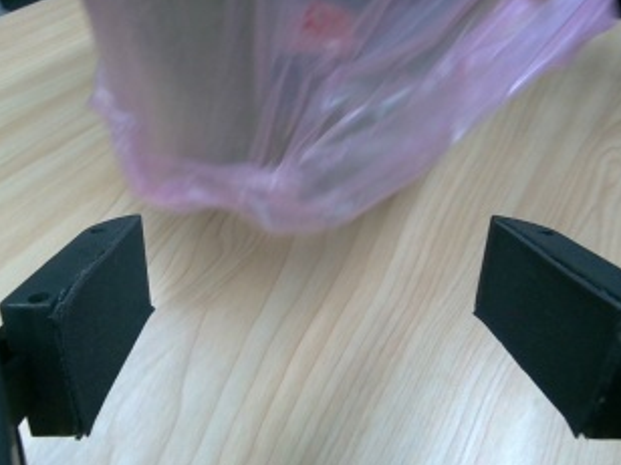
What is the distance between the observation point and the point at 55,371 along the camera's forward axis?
0.06m

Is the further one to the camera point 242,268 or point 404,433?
point 242,268

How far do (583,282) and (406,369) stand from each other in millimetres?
132

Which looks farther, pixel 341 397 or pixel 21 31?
pixel 21 31

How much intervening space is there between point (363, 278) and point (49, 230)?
16.5 centimetres

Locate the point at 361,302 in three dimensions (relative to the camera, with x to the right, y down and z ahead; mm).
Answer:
(24, 33, 209)

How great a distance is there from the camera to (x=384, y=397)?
18.1 centimetres

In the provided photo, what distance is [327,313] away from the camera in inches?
8.01

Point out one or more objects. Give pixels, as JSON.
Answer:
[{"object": "bag", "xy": [303, 93]}]

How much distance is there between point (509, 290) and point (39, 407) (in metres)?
0.08

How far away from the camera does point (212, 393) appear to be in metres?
0.17

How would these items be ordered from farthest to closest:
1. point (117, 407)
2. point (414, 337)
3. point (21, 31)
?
point (21, 31), point (414, 337), point (117, 407)

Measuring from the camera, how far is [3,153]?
25.4 cm

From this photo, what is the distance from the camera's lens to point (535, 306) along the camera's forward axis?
77 mm

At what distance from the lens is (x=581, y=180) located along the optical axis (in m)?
0.28

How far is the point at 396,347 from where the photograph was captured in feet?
0.64

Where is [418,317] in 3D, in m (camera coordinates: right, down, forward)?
(0.050, 0.039, 0.207)

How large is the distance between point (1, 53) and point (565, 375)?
1.365ft
